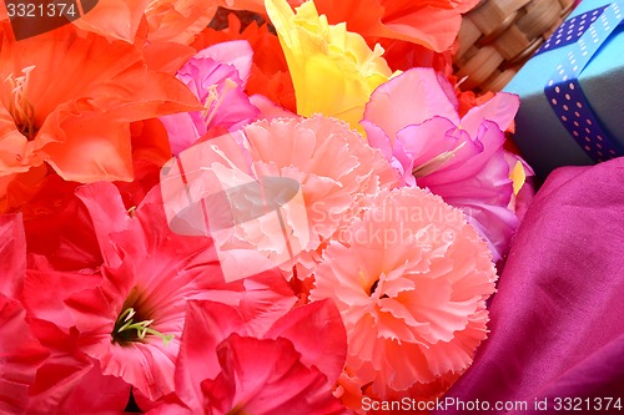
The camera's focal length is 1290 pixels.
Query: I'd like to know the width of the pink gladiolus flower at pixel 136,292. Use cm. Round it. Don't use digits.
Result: Eight centimetres
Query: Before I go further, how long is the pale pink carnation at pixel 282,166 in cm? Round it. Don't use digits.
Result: Eight centimetres
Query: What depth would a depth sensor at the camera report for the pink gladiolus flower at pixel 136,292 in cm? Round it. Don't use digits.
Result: Forty-four centimetres
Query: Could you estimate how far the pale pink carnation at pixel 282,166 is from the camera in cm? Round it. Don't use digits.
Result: Forty-seven centimetres
